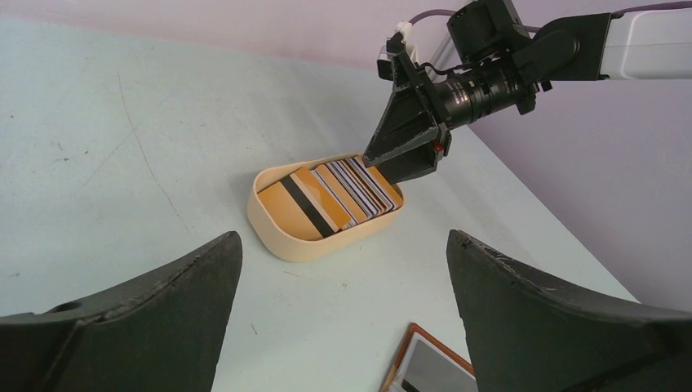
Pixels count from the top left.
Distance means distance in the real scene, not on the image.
How far is it from the spot at pixel (42,265) over to the spot at pixel (394,167)?
=> Approx. 35.0cm.
what is distance of the spot at pixel (42,265) to the camera
=> Approx. 26.3cm.
If I'm looking through this camera, how far away is the spot at pixel (503,208)?
=> Approx. 61.4cm.
Can you tell if the spot at pixel (641,148) is more than 40cm away from the camera?
=> Yes.
Would the spot at pixel (334,216) be farther from the viewpoint than the spot at pixel (394,167)?
=> No.
